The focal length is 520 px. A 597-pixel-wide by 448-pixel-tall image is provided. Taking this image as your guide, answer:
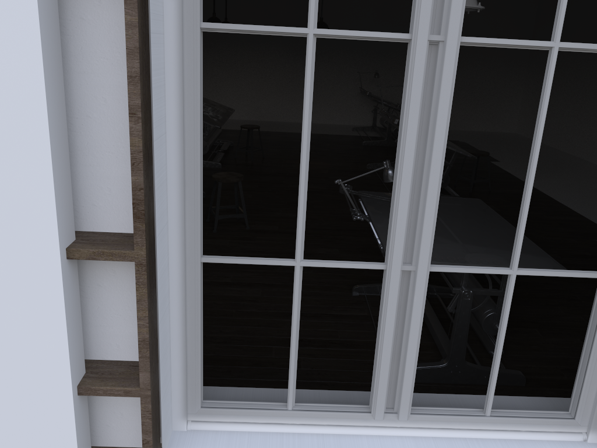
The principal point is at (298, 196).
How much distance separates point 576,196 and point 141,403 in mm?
7030

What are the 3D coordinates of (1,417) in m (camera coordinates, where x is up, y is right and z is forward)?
(-0.62, -0.84, 1.46)

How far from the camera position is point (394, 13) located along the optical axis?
1180cm

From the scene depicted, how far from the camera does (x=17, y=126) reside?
1222 mm

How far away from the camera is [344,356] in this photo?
10.3 feet

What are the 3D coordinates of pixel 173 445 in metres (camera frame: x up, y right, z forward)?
(-0.76, -0.38, 1.57)

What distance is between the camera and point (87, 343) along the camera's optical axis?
1581 mm

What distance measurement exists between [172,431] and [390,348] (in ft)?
2.42

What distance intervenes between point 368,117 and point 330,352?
984 centimetres

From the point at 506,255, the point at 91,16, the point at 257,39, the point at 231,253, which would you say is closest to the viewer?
the point at 91,16

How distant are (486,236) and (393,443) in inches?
67.1

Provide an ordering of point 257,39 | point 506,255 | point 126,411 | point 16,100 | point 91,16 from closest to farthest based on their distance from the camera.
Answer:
point 16,100 < point 91,16 < point 126,411 < point 506,255 < point 257,39

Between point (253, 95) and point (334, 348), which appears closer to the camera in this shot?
point (334, 348)

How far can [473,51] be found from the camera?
475 inches

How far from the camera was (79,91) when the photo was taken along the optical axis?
137 centimetres

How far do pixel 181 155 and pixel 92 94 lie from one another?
0.28 metres

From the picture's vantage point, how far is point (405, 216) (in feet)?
4.80

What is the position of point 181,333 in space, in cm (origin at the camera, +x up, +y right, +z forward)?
(-41, -35, 154)

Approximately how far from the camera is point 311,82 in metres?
1.38

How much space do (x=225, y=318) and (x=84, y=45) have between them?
8.09ft

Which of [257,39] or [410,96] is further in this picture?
[257,39]

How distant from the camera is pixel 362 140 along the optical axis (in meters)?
10.5

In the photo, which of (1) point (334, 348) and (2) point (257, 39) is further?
(2) point (257, 39)
